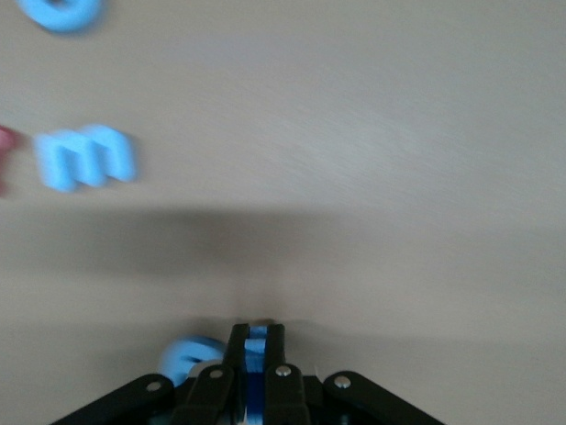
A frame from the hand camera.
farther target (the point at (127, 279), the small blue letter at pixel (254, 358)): The point at (127, 279)
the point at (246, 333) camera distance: 14.8 cm
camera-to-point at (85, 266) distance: 15.8 cm
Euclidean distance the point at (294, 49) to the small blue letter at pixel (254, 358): 13.0 cm
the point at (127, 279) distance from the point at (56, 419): 7.4 cm
